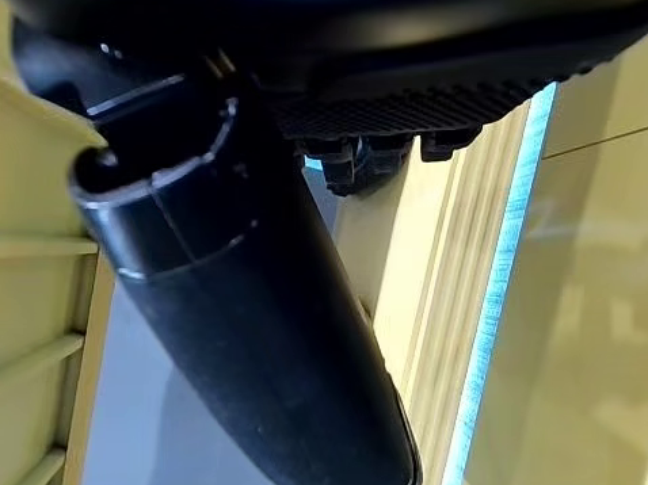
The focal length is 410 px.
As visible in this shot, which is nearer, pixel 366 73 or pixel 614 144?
pixel 366 73

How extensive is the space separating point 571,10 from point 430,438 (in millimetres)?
293

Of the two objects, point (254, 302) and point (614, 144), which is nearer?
point (254, 302)

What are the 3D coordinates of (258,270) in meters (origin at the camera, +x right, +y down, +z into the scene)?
(-0.010, 0.004, 0.066)

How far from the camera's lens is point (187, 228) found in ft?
0.203

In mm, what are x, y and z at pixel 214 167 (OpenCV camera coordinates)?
(-15, -10, 60)

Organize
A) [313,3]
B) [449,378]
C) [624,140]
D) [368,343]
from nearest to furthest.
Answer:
[313,3]
[368,343]
[449,378]
[624,140]

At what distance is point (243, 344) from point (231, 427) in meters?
0.023

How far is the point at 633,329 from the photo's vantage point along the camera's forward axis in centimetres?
51.4

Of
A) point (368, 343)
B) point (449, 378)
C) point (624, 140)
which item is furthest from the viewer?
point (624, 140)

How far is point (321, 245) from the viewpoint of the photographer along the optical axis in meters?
0.074

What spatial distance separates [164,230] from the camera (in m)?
0.062

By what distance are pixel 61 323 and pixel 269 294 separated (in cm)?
70.2

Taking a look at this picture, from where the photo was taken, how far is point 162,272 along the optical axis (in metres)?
0.065

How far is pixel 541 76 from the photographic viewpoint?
7.3 cm

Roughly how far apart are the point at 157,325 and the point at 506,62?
0.073m

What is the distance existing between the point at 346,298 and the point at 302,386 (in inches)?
0.72

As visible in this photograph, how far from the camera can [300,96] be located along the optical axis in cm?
7.0

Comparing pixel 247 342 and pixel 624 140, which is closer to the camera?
pixel 247 342

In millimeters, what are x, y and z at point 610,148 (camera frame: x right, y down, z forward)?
(455, -149, 647)

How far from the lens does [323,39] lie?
0.214 ft

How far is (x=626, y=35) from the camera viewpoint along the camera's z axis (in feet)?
0.221

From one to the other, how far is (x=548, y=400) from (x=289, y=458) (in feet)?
2.273
